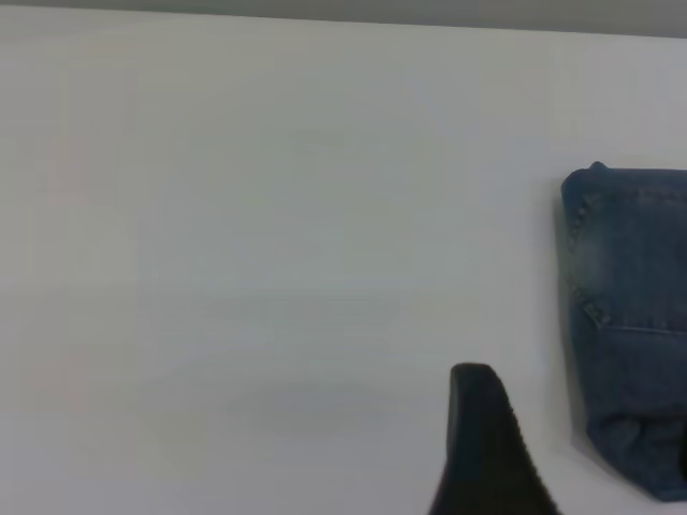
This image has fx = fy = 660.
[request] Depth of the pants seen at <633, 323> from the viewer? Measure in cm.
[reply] 49.0cm
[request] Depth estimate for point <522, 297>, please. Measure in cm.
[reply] 51.2cm
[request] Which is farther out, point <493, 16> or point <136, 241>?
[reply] point <493, 16>
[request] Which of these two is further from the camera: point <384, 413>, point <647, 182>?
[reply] point <647, 182>
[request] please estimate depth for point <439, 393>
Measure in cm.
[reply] 46.1cm
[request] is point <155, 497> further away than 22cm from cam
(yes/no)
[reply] yes
